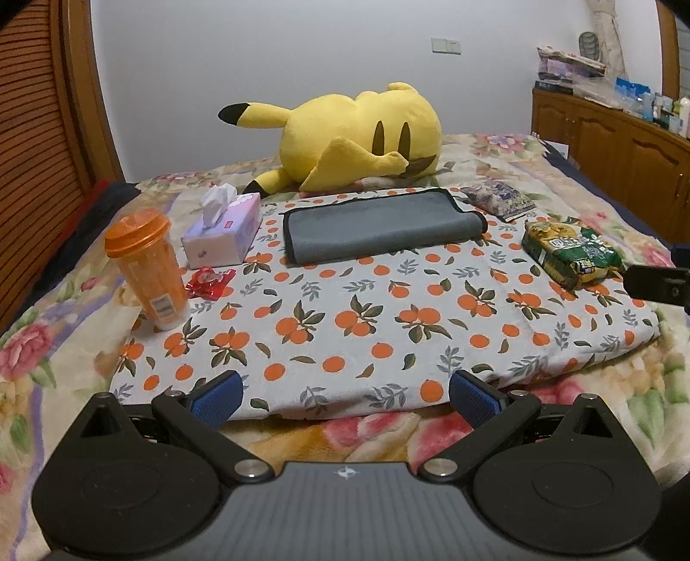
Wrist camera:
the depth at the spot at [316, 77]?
Its depth is about 139.8 cm.
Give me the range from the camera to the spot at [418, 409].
It's roughly 26.7 cm from the lens.
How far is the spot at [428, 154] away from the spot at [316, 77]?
About 115.6 cm.
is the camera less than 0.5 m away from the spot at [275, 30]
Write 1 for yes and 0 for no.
0
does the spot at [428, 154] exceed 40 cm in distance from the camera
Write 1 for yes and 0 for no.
1
